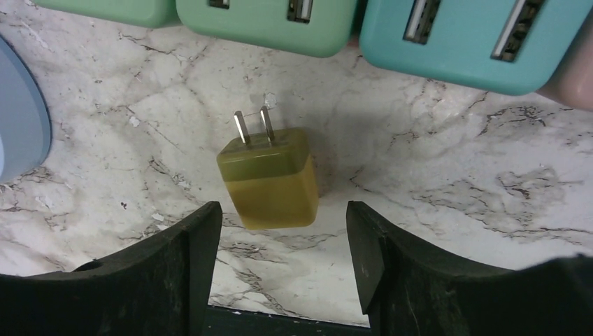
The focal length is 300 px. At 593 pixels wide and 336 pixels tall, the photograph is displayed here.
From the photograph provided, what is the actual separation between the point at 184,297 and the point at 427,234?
0.432 feet

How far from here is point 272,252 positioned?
19.9cm

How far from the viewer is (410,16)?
2.39 inches

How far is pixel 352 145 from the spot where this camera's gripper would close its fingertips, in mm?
46

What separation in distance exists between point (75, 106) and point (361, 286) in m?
0.184

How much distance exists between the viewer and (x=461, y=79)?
6.4 cm

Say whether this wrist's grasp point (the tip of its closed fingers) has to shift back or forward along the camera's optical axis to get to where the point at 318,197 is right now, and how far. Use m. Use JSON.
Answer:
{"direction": "forward", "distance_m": 0.023}

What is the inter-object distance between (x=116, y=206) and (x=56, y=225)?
67mm

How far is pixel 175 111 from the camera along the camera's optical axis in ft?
0.537

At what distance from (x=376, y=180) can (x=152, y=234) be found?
0.520 feet

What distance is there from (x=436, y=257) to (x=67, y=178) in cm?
23.1

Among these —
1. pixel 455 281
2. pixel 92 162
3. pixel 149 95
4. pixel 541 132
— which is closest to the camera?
pixel 455 281

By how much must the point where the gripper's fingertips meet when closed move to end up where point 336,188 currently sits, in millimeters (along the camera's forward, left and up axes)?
(18, -28, 8)

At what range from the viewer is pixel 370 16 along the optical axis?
0.062 metres

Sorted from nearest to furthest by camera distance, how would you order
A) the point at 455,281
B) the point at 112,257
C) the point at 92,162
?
the point at 455,281 → the point at 112,257 → the point at 92,162

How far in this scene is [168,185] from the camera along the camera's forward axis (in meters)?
0.189

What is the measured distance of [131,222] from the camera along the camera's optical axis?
0.212m

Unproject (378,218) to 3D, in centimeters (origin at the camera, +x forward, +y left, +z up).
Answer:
(11.7, -3.1, -1.8)

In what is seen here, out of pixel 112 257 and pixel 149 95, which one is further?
pixel 149 95

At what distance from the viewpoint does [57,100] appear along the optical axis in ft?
0.574

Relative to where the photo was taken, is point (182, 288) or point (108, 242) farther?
point (108, 242)

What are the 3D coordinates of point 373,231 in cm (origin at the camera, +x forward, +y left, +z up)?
(10.3, -2.5, -2.1)

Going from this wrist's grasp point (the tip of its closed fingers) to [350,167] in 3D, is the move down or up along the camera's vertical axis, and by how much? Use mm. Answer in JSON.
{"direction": "up", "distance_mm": 20}

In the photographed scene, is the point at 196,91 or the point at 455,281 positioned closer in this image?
the point at 455,281

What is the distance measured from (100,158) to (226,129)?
9.2 centimetres

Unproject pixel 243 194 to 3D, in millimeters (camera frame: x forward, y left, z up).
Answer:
(148, 27, -12)

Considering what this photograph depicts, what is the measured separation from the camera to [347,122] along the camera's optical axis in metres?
0.149
